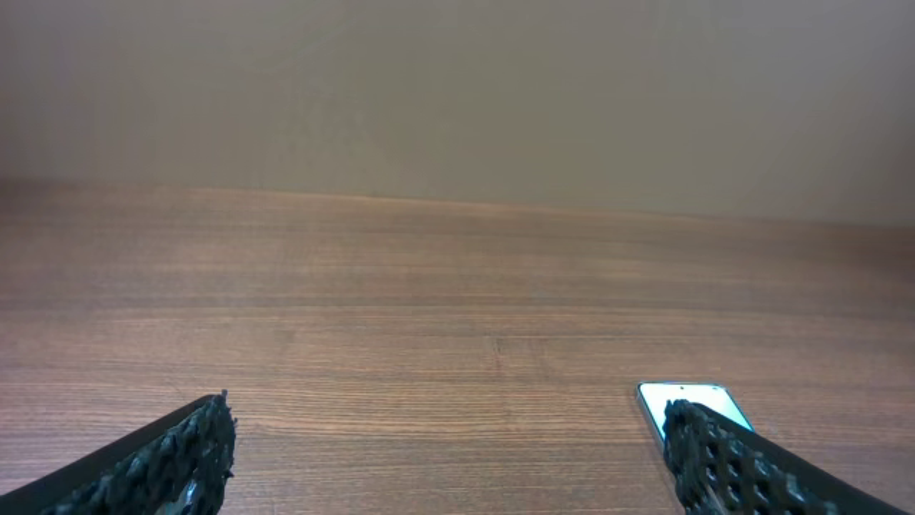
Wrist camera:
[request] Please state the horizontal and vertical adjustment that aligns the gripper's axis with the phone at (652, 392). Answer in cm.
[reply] right 14.5 cm / down 16.8 cm
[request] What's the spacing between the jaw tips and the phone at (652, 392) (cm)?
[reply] 29.5 cm
